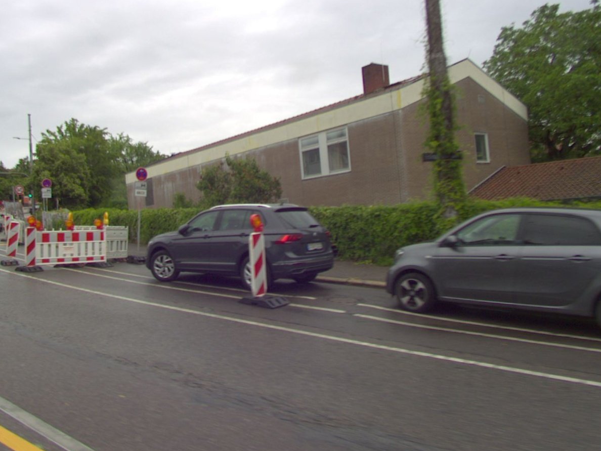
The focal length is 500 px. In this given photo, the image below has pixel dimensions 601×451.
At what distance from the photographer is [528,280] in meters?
7.05

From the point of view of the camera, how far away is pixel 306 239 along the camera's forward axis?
9.56m

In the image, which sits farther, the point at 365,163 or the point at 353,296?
the point at 365,163

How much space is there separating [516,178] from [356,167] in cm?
749

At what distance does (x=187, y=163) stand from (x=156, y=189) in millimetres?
5012

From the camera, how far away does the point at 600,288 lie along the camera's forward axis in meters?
6.66

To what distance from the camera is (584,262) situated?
22.1ft

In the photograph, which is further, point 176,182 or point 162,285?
point 176,182

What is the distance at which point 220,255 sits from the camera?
9.92m

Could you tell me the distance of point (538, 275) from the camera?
23.0ft

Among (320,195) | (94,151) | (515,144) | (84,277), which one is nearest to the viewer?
(84,277)

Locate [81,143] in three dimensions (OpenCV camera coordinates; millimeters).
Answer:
(-26799, -9754, 58279)

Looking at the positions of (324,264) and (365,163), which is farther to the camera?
(365,163)

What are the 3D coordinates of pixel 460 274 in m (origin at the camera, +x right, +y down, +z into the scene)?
(2.17, 0.66, 7.49)

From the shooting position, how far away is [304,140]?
25790 mm

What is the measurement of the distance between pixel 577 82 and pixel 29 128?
47.7 metres

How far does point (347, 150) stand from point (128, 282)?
14974 mm

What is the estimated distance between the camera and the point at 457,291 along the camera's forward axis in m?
7.55

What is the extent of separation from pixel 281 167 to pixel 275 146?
1.23 m

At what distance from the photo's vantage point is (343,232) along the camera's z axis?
13.0 m

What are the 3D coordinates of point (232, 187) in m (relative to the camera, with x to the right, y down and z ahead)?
(-2.19, -1.21, 16.13)

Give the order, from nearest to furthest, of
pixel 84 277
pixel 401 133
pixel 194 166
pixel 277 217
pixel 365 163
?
pixel 277 217
pixel 84 277
pixel 401 133
pixel 365 163
pixel 194 166

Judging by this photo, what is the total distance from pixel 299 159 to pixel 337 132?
8.90 ft
